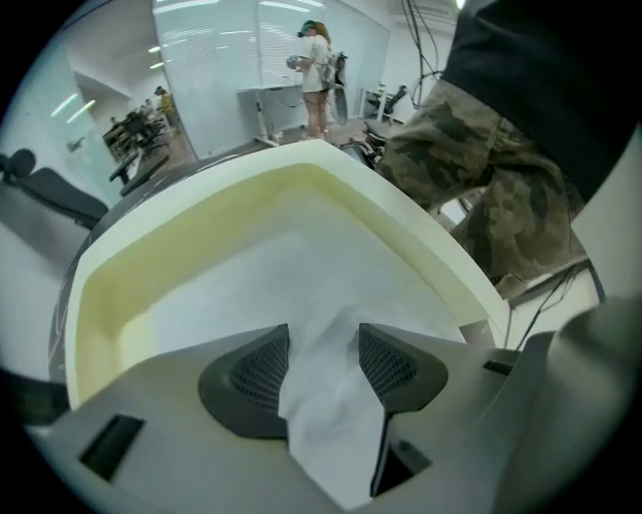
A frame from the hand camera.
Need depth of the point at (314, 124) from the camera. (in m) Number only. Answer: 1.98
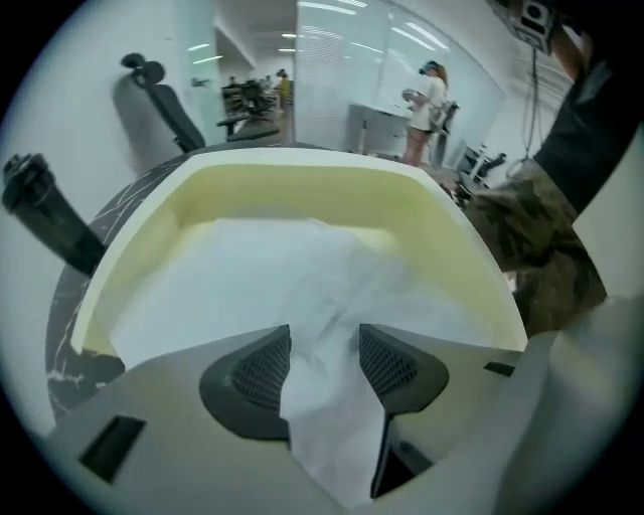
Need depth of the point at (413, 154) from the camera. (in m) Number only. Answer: 1.96
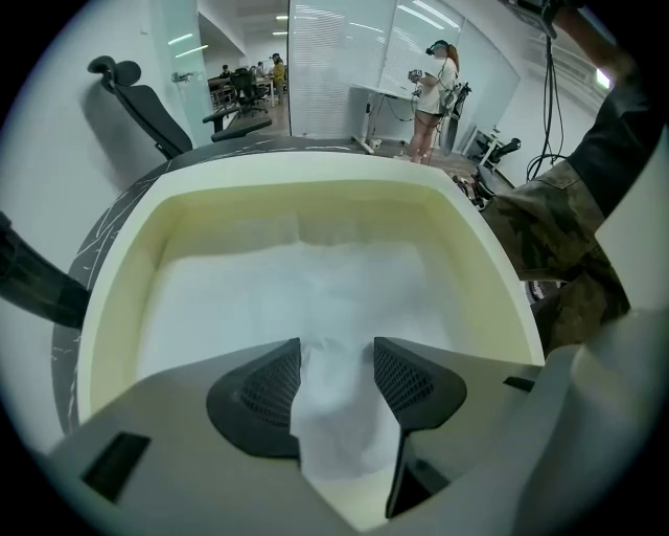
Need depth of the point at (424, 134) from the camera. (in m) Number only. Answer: 1.70
